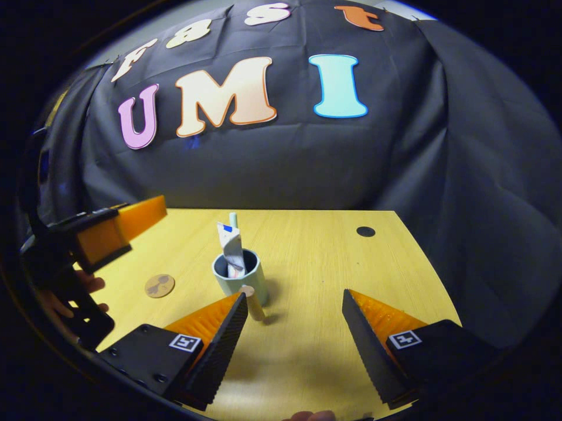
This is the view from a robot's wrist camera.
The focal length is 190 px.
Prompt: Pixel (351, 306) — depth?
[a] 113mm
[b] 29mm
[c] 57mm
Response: a

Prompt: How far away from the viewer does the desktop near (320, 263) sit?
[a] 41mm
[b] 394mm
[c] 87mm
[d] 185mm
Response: b

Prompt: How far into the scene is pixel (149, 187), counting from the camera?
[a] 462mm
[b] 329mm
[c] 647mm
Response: c

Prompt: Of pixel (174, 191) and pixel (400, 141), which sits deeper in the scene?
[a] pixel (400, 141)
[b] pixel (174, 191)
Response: b

